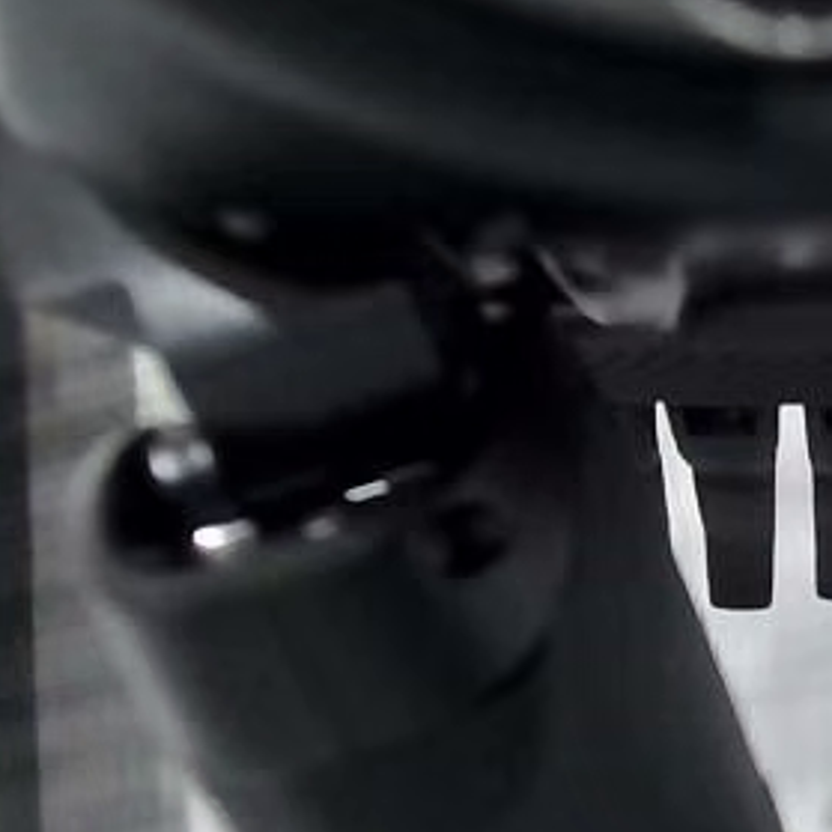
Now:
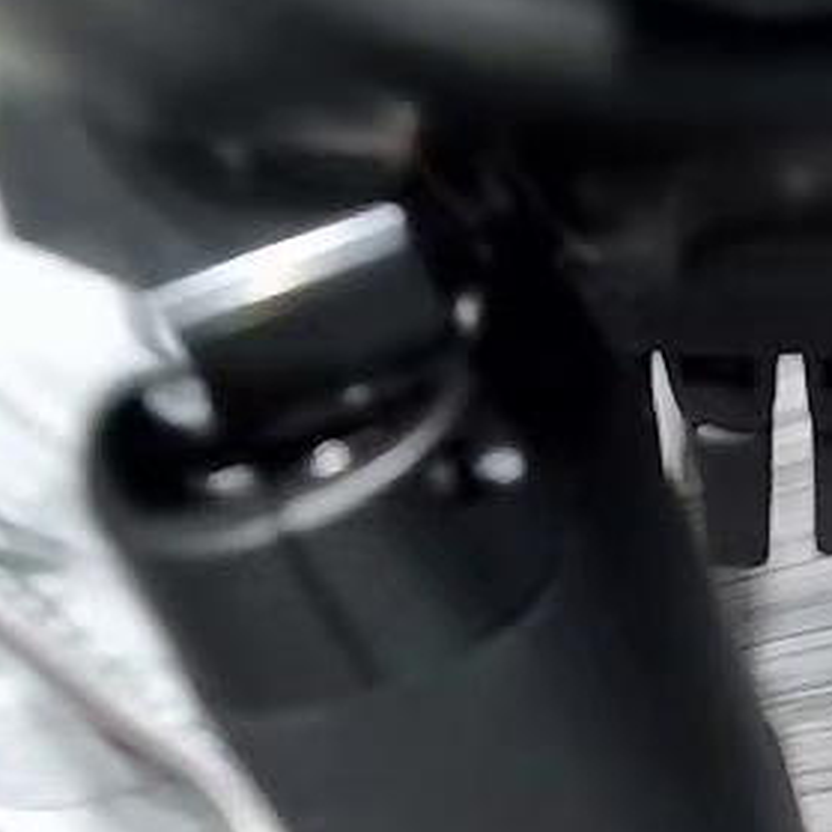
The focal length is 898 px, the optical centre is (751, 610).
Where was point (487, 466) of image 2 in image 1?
moved
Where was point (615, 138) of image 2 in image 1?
on the gripper
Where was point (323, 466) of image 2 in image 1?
moved
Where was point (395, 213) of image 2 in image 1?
moved
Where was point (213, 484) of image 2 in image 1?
on the gripper
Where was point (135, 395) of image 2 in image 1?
on the gripper
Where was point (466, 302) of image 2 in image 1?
on the gripper
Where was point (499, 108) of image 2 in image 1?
on the gripper
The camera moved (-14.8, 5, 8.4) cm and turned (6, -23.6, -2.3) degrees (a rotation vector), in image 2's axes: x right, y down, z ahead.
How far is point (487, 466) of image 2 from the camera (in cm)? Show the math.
Match in image 1: it moved, so can't triangulate
Depth by eye: about 4.8 cm
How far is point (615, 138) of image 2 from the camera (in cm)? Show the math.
Match in image 1: it moves with the camera, so can't triangulate
Depth by eye: about 5.0 cm
